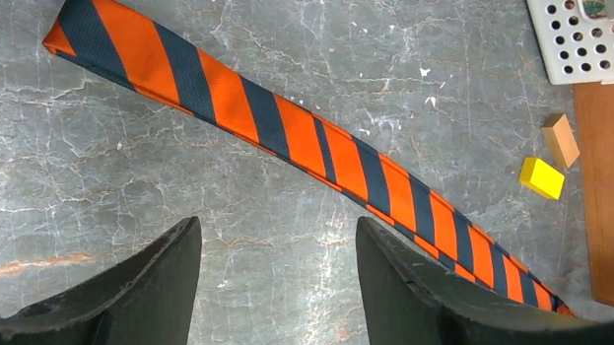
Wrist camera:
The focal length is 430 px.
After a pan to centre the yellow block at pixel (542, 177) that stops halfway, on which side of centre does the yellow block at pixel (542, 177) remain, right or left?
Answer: right
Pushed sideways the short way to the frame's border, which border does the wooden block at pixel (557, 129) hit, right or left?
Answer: right
